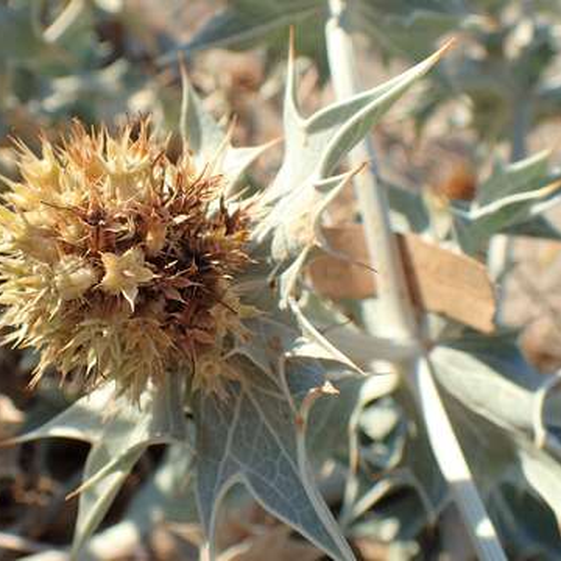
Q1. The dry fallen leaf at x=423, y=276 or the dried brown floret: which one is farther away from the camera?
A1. dry fallen leaf

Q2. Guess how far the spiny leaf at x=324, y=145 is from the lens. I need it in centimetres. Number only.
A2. 12.3

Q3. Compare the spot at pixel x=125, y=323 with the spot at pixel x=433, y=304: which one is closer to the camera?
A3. spot at pixel x=125, y=323

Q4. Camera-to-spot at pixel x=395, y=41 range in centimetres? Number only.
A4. 16.0

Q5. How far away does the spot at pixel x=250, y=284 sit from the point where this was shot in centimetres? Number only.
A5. 12.2

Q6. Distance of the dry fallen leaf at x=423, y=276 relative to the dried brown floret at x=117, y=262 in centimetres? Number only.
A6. 4.1

